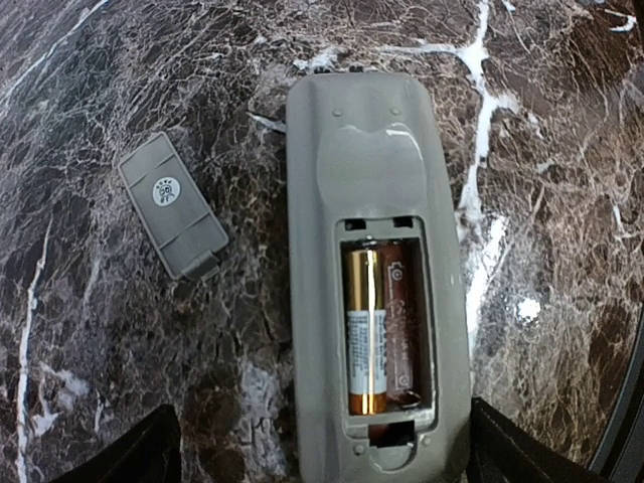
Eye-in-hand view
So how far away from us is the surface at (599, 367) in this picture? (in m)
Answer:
0.094 metres
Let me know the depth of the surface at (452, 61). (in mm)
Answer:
125 millimetres
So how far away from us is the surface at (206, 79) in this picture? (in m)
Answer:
0.129 metres
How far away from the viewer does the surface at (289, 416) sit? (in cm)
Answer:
9.8 centimetres
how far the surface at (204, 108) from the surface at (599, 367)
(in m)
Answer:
0.185 metres
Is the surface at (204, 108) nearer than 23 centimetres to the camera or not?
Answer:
yes
